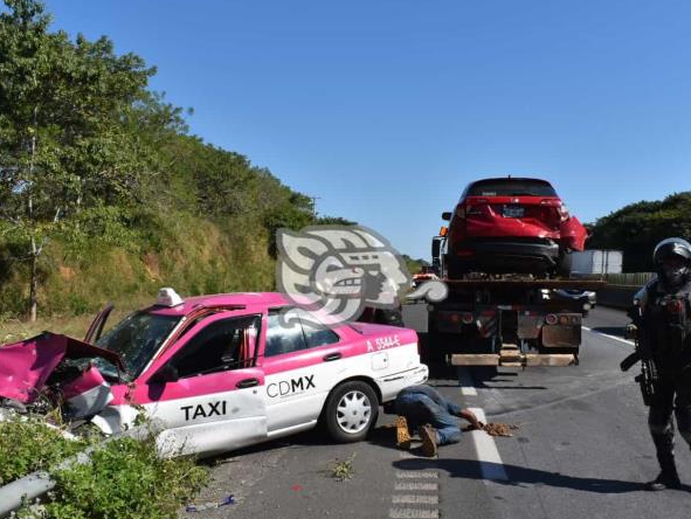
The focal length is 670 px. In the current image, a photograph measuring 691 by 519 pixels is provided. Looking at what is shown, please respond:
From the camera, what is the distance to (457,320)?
33.4 feet

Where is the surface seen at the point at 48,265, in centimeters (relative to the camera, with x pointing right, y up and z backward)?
(-892, -20, -2028)

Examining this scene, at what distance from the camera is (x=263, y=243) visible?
1590 inches

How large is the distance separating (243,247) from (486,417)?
30624 mm

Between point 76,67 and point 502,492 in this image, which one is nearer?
point 502,492

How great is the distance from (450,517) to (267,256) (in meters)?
36.1

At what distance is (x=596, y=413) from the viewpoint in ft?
26.0

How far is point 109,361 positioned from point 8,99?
1323 centimetres

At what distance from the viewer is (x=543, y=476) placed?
5.43 meters

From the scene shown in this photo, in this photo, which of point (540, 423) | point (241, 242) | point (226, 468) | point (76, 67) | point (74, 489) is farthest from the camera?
point (241, 242)

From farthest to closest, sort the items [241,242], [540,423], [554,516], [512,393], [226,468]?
[241,242]
[512,393]
[540,423]
[226,468]
[554,516]

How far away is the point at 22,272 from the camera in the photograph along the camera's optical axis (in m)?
19.3

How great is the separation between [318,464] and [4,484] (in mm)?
2694

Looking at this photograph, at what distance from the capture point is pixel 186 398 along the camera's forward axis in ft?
17.8

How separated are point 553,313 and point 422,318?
41.3ft

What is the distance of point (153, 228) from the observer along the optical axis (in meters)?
27.0

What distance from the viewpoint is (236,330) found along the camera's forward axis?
6.00 metres

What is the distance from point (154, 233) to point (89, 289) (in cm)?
567

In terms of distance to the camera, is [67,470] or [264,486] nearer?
[67,470]

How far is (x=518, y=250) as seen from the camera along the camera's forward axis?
1015 centimetres

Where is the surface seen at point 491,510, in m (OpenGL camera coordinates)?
(1.04, -1.78, -4.66)

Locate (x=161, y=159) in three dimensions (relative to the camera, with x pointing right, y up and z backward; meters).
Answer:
(-7.33, 3.99, -26.97)

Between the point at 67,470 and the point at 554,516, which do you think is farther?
the point at 554,516
